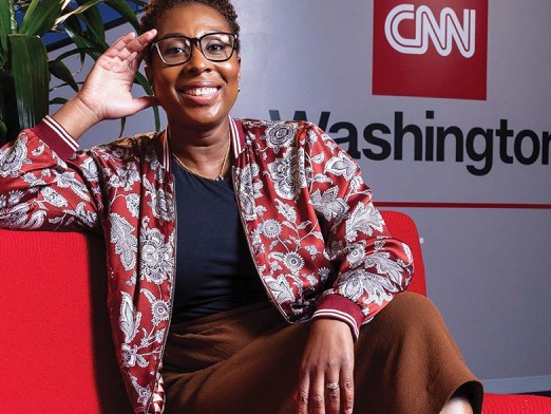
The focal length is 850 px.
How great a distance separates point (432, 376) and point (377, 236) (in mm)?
407

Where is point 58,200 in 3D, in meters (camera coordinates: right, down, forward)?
(-0.44, -0.01, 1.75)

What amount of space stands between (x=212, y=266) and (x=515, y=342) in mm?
3013

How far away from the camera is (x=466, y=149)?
427 cm

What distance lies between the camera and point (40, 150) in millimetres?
1796

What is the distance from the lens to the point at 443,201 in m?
4.26

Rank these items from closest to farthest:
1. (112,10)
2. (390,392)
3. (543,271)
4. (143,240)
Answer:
(390,392)
(143,240)
(112,10)
(543,271)

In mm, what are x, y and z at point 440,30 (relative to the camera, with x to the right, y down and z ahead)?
(827, -886, 4232)

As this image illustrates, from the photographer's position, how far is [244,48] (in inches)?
157

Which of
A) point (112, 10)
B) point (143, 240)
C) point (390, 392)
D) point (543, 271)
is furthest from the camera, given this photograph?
point (543, 271)

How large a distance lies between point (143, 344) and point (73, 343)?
0.45 feet

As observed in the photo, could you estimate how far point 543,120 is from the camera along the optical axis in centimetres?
439

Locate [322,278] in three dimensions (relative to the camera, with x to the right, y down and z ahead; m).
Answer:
(0.10, 0.15, 1.82)

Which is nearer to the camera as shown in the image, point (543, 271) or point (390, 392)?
point (390, 392)

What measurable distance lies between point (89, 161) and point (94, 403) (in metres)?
0.51

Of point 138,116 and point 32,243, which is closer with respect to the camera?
point 32,243

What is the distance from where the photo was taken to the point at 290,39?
13.3 ft

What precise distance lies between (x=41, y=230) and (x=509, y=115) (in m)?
3.13

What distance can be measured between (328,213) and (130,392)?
21.6 inches

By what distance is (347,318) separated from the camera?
1.55 meters

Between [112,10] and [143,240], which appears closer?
[143,240]

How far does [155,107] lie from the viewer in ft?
7.21

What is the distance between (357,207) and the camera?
181 cm
